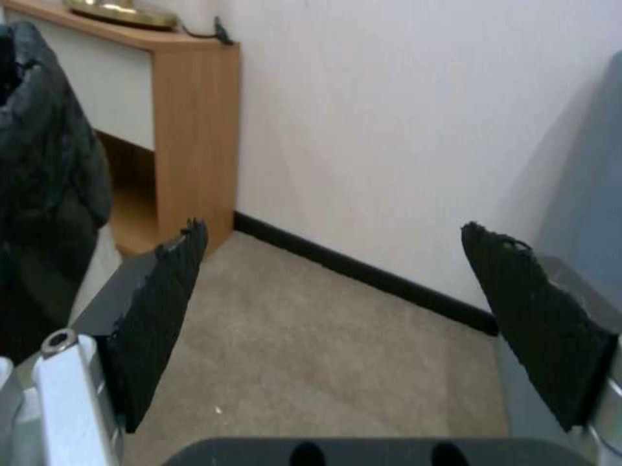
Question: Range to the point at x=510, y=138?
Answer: About 73.5 cm.

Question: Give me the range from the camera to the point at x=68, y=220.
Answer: About 27.5 cm.

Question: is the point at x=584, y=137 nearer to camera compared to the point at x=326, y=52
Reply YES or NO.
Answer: YES.

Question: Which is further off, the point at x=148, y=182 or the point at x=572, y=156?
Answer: The point at x=148, y=182.

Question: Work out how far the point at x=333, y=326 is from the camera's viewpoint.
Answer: About 79.7 cm.

